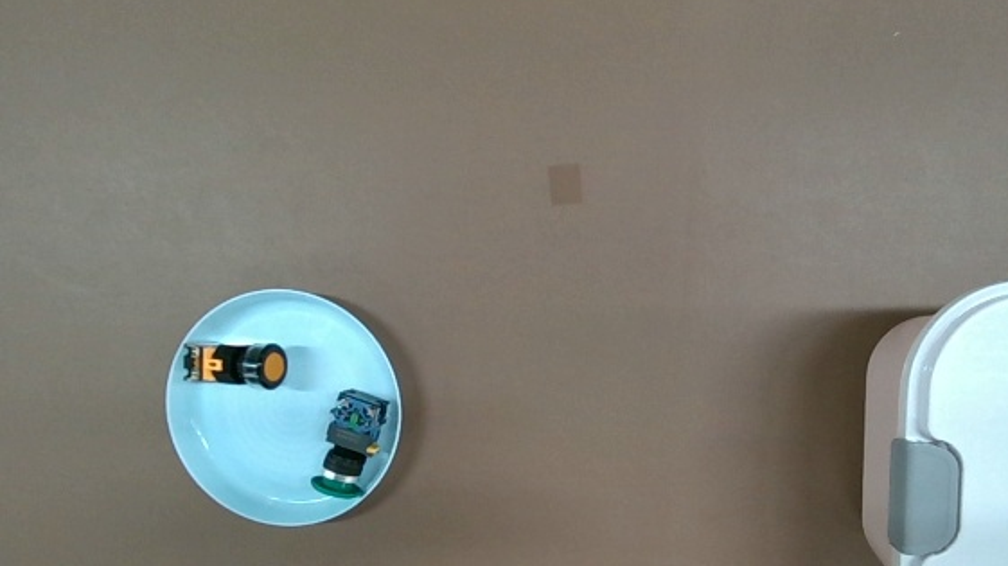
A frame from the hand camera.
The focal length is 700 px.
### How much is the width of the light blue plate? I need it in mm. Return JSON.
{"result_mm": 185}

